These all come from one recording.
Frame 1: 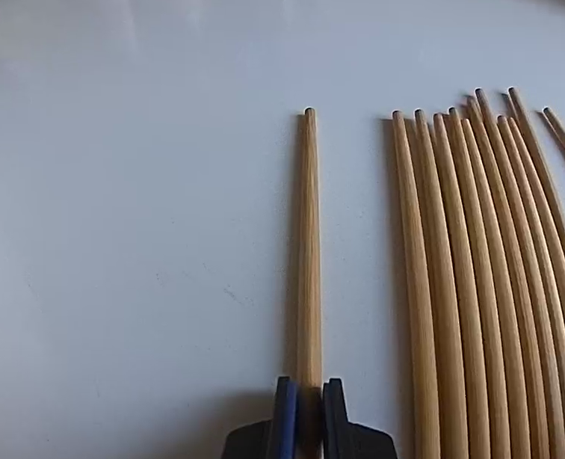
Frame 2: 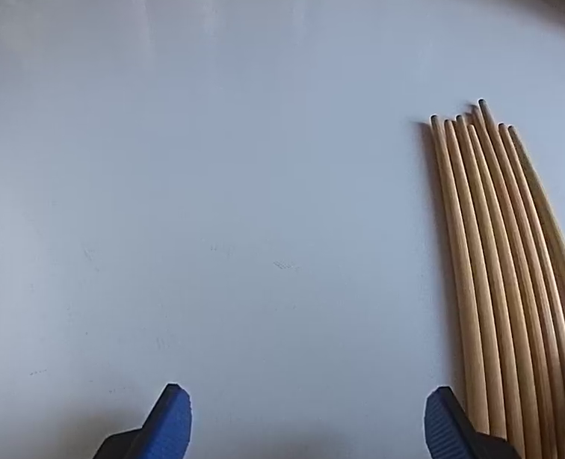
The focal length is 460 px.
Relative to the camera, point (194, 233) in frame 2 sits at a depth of 174 mm.
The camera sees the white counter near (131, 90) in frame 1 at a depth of 204 mm.
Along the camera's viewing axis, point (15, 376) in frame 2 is 133 mm out.
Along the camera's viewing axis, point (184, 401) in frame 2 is 113 mm out.
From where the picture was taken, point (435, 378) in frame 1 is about 126 mm away.
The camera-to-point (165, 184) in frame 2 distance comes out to 187 mm.
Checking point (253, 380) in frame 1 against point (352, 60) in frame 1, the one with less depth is point (253, 380) in frame 1.
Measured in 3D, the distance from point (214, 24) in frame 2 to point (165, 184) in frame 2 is 140 mm.
